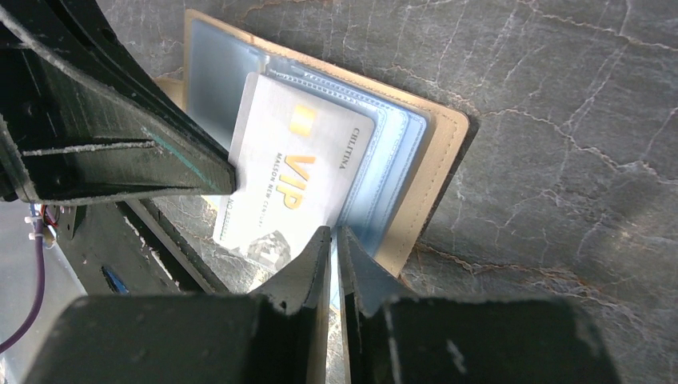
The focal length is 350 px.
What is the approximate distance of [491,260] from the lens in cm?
12.4

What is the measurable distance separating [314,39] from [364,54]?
30mm

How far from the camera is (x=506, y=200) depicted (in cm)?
12.0

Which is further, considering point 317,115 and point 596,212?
point 317,115

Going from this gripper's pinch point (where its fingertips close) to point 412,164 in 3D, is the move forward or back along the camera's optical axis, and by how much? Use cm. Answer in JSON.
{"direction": "back", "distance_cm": 1.9}

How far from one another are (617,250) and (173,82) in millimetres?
251

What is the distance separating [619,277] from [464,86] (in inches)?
3.07

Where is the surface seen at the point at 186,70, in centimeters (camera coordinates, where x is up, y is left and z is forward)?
(7.6, 9.3, 21.3)

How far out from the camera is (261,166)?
0.16m

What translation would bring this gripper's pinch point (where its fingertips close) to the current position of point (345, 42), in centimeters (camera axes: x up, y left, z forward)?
(8.4, -0.5, 0.2)

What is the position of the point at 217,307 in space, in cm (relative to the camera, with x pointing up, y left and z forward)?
(-1.1, 1.2, 3.3)

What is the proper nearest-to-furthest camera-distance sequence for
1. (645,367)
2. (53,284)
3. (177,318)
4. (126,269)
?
1. (177,318)
2. (645,367)
3. (126,269)
4. (53,284)

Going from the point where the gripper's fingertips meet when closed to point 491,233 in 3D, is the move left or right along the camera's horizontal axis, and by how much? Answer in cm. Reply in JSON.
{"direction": "right", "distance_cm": 5.6}

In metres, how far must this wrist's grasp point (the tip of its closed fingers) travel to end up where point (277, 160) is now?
0.04

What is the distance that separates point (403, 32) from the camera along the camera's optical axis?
0.14 meters

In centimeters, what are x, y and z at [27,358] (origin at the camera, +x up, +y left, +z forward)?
(-23.7, 44.3, 49.1)

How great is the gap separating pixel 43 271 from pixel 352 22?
0.45 meters

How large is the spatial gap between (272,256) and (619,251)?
138 mm

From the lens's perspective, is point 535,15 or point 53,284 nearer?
point 535,15

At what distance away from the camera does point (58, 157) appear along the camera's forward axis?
0.14 meters

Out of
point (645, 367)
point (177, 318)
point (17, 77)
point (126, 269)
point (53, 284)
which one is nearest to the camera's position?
point (177, 318)

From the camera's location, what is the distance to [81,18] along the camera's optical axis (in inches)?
5.36

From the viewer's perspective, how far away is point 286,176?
15.5 centimetres

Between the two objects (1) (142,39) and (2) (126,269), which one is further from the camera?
(2) (126,269)

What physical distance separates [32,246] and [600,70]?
1.946 feet

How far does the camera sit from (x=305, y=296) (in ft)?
0.24

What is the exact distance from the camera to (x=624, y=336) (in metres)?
0.10
